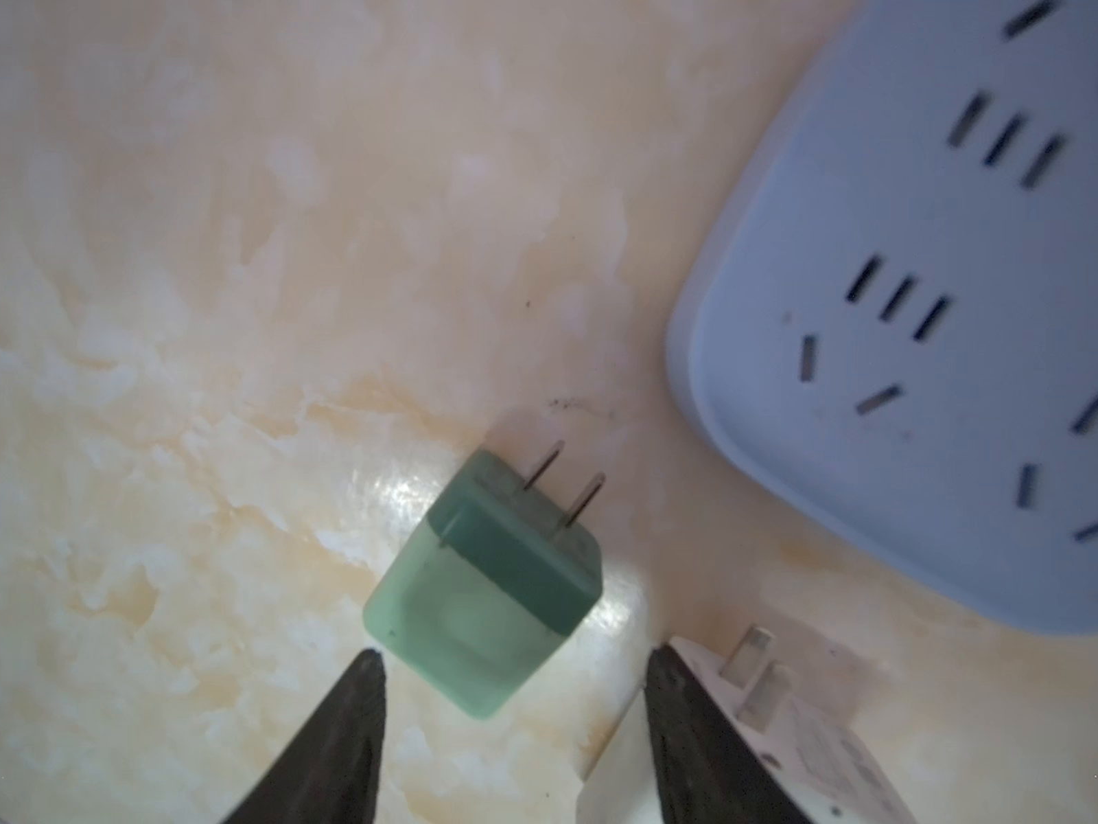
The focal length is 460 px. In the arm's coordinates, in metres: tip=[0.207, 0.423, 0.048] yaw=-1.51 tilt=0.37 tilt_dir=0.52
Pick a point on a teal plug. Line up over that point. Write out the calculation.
Teal plug: pixel (492, 585)
Spot straight below the gripper: (515, 650)
Offset right in the picture: about -0.004 m
Offset up in the picture: about 0.014 m
Picture right, in the arm's axes = (cos(yaw), sin(yaw)) = (cos(-1.51), sin(-1.51)) = (0.061, -0.998)
Picture up, in the arm's axes = (-sin(yaw), cos(yaw)) = (0.998, 0.061)
Move = offset right * picture right + offset up * picture up = -0.004 * (0.061, -0.998) + 0.014 * (0.998, 0.061) = (0.014, 0.005) m
Target = tip + move = (0.207, 0.423) + (0.014, 0.005) = (0.221, 0.428) m
Length of the move = sqrt(0.014^2 + 0.005^2) = 0.015 m
Lined up before the move (within 0.02 m)? 0.015 < 0.02, so yes
